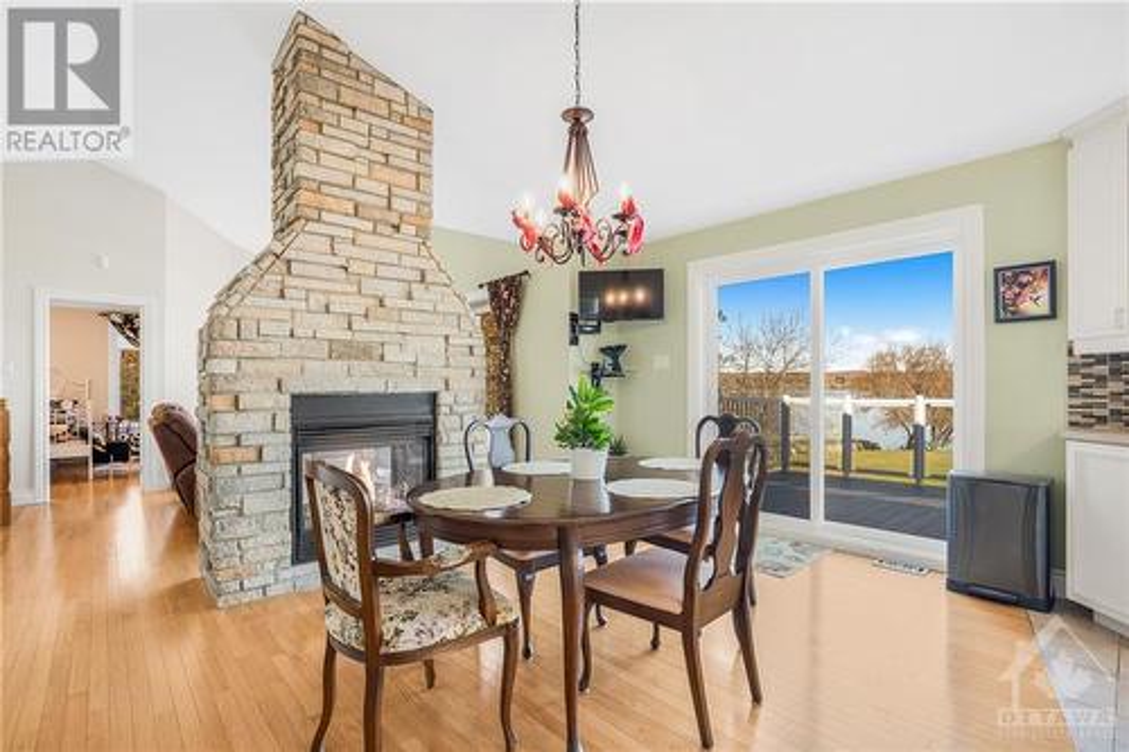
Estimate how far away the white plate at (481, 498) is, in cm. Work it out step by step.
Opposite edges: (417, 498), (531, 498)
Physical size ≈ 40.2 cm
Size in the image = 531 - 417 = 114 px
Focal length ≈ 560 px
Distance = focal length · physical size / size in the image = 560 · 40.2 / 114 = 197.5 cm
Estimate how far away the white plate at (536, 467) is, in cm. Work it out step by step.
Opposite edges: (501, 467), (571, 467)
Physical size ≈ 32.0 cm
Size in the image = 571 - 501 = 70 px
Distance = focal length · physical size / size in the image = 560 · 32.0 / 70 = 256.0 cm
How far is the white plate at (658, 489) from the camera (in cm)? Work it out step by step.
Opposite edges: (607, 489), (698, 489)
Physical size ≈ 34.1 cm
Size in the image = 698 - 607 = 91 px
Distance = focal length · physical size / size in the image = 560 · 34.1 / 91 = 209.8 cm
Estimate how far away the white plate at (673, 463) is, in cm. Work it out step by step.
Opposite edges: (638, 463), (700, 464)
Physical size ≈ 29.6 cm
Size in the image = √((700 - 638)² + (464 - 463)²) = 62 px
Distance = focal length · physical size / size in the image = 560 · 29.6 / 62 = 267.4 cm
